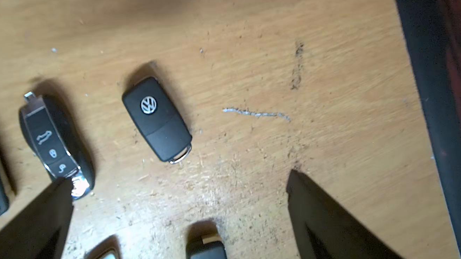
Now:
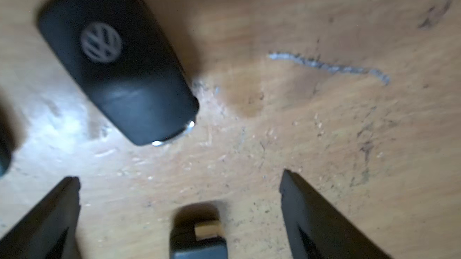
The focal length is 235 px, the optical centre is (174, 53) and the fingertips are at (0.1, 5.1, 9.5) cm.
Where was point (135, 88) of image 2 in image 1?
[162, 125]
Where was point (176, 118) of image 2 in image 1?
[182, 142]
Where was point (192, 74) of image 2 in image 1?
[187, 123]
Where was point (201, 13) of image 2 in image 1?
[187, 92]
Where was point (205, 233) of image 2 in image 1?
[210, 240]
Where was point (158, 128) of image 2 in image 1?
[173, 149]
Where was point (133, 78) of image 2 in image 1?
[161, 120]
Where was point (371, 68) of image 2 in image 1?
[277, 113]
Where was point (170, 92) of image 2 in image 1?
[177, 127]
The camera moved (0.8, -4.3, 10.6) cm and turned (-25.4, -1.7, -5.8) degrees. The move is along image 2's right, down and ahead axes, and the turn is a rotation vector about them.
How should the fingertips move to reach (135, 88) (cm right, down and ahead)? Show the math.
Match in image 1: (162, 125)
Lens distortion: small, but non-square pixels can throw off triangulation
Depth ≈ 8.1 cm
Right of the camera = (x − centre x) × depth / focal length = (135 − 174) × 8.1 / 235 = -1.3 cm
Down from the camera = (y − centre y) × depth / focal length = (88 − 53) × 8.1 / 235 = 1.2 cm
Offset = (right, down, depth) − fingertips = (-1.3, 1.2, 8.1) − (0.1, 5.1, 9.5) = (-1.4, -3.9, -1.4) cm
Between the fingers? no
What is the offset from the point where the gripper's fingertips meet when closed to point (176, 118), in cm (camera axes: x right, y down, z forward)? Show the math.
Match in image 1: (182, 142)
Lens distortion: small, but non-square pixels can throw off triangulation
Depth ≈ 8.9 cm
Right of the camera ≈ 0.1 cm
Down from the camera ≈ 2.3 cm
Offset = (right, down, depth) − fingertips = (0.1, 2.3, 8.9) − (0.1, 5.1, 9.5) = (0.0, -2.8, -0.6) cm
Between the fingers? no
